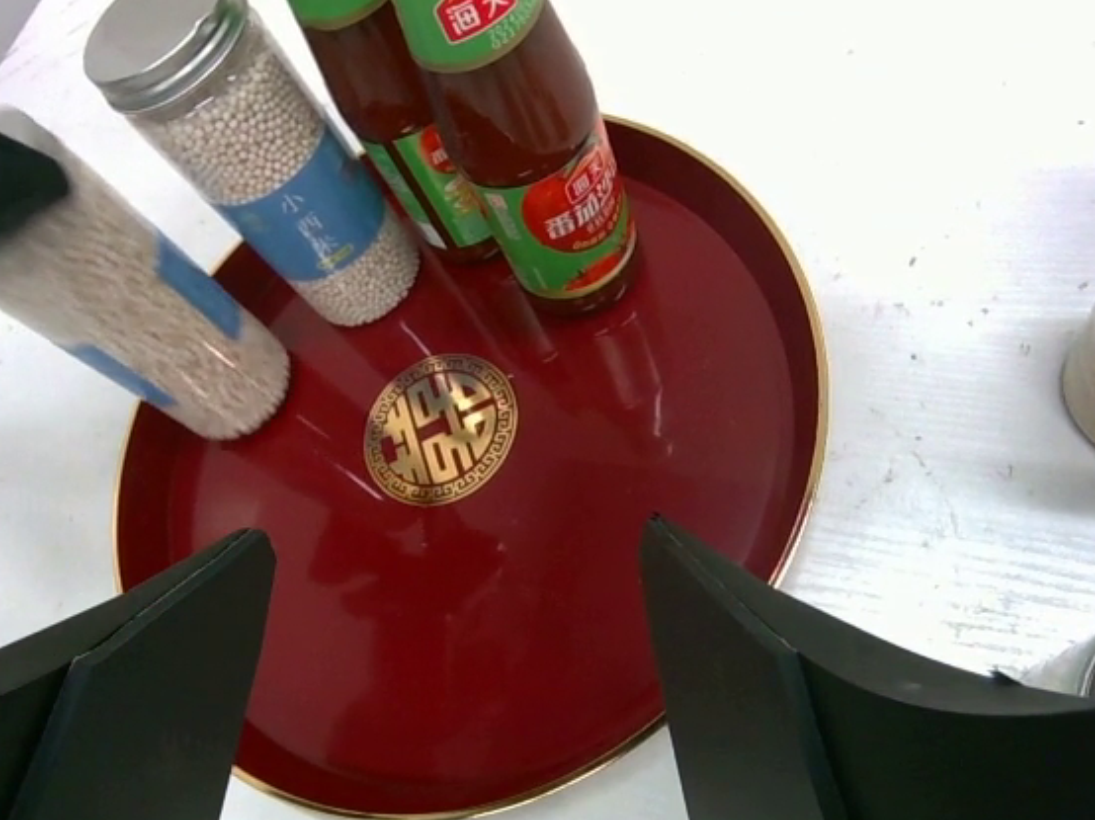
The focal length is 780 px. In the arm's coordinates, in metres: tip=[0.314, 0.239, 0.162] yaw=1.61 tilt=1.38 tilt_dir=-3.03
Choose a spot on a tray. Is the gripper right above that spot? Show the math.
Tray: pixel (457, 656)
Where the gripper would land: (620, 676)
Gap right in the image ≈ -0.060 m
Gap up in the image ≈ 0.012 m
Image right, in the arm's axes = (cos(yaw), sin(yaw)) = (cos(1.61), sin(1.61)) = (-0.039, 0.999)
Image up, in the arm's axes = (-sin(yaw), cos(yaw)) = (-0.999, -0.039)
Move = gap right × image right + gap up × image up = -0.060 × (-0.039, 0.999) + 0.012 × (-0.999, -0.039) = (-0.010, -0.060) m
Goal = tip + move = (0.314, 0.239) + (-0.010, -0.060) = (0.304, 0.179) m
Distance to move = √((-0.010)² + (-0.060)²) = 0.061 m
Lined up (within 0.02 m)? 0.061 ≥ 0.02, so no
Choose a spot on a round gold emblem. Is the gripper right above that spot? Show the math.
Round gold emblem: pixel (443, 419)
Where the gripper would land: (620, 676)
Gap right in the image ≈ -0.064 m
Gap up in the image ≈ 0.111 m
Image right, in the arm's axes = (cos(yaw), sin(yaw)) = (cos(1.61), sin(1.61)) = (-0.039, 0.999)
Image up, in the arm's axes = (-sin(yaw), cos(yaw)) = (-0.999, -0.039)
Move = gap right × image right + gap up × image up = -0.064 × (-0.039, 0.999) + 0.111 × (-0.999, -0.039) = (-0.108, -0.068) m
Goal = tip + move = (0.314, 0.239) + (-0.108, -0.068) = (0.206, 0.171) m
Distance to move = √((-0.108)² + (-0.068)²) = 0.128 m
Lined up (within 0.02 m)? 0.128 ≥ 0.02, so no
